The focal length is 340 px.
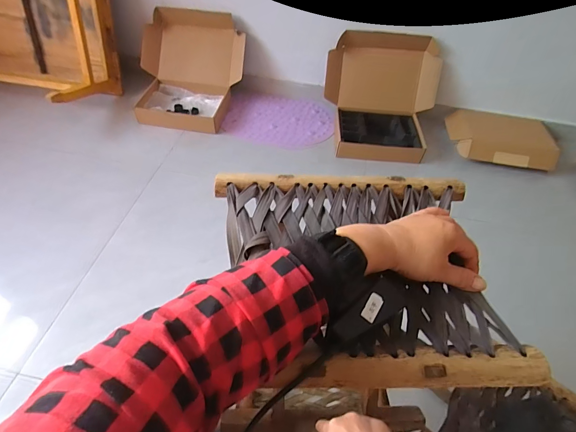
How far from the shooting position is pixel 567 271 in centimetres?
133.3

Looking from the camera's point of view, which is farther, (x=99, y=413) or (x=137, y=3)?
(x=137, y=3)

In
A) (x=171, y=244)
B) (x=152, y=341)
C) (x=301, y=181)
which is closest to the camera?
(x=152, y=341)

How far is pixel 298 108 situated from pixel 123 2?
35.33 inches

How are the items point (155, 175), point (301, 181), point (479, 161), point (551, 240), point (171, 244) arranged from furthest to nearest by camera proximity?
point (479, 161) → point (551, 240) → point (155, 175) → point (171, 244) → point (301, 181)

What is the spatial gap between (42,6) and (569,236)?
243.0 centimetres

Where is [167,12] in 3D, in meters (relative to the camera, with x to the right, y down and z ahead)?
(-0.545, -0.922, 1.529)

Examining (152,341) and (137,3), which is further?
(137,3)

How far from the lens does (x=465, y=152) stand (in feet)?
4.903

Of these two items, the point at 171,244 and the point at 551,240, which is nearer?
the point at 171,244

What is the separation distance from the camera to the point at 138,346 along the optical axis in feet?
0.663

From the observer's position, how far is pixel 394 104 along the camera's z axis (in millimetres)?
1592

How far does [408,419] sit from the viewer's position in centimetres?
52.0

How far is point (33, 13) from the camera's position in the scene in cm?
148.3

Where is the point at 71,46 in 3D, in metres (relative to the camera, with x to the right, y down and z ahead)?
(-0.986, -0.772, 1.535)

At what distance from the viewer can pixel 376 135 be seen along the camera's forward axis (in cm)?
154.7

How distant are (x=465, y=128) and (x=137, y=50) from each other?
1.599 metres

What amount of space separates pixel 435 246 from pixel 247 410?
0.402 m

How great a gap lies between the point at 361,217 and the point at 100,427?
308mm

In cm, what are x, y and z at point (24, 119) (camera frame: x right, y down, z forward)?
(-111.2, -40.7, 142.7)

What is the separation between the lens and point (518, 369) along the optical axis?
11.39 inches

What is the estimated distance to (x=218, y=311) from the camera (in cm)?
22.7

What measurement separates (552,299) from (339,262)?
155.0 centimetres
